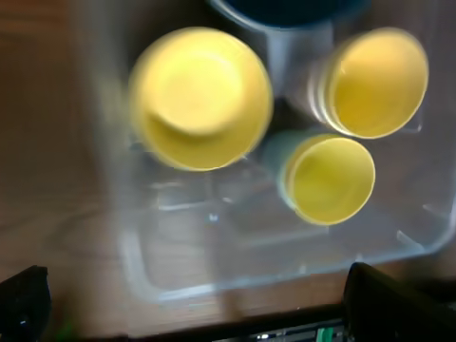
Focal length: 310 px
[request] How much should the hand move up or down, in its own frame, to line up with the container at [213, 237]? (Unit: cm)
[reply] 17.1 down
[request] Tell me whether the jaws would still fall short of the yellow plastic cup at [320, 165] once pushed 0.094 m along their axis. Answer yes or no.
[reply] Yes
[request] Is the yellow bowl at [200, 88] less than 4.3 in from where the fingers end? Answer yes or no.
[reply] No
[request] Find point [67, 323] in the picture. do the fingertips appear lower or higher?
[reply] Higher
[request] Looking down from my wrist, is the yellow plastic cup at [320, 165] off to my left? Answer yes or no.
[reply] No
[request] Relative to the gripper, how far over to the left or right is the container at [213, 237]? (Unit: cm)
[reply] 2.7 to the right
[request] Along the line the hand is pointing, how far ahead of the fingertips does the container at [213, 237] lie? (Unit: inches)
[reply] 9.4
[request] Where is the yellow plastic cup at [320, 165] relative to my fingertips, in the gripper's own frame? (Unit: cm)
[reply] 12.6 to the right / 5.5 down / 20.1 forward
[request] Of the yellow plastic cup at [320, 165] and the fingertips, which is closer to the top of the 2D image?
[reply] The yellow plastic cup at [320, 165]
